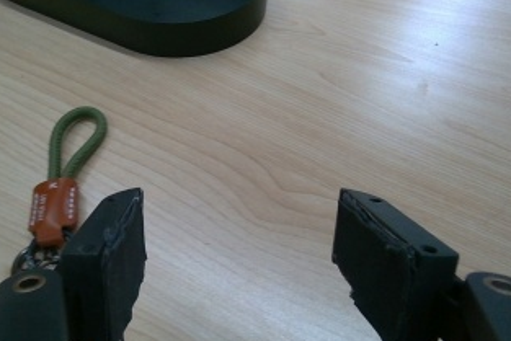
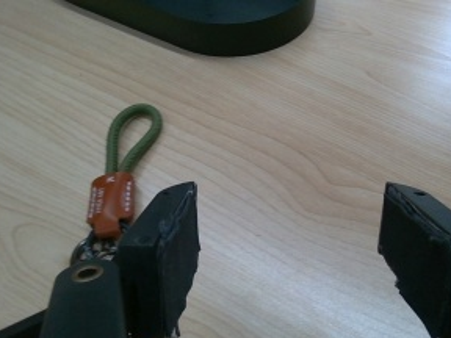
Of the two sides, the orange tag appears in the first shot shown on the left.
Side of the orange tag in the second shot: left.
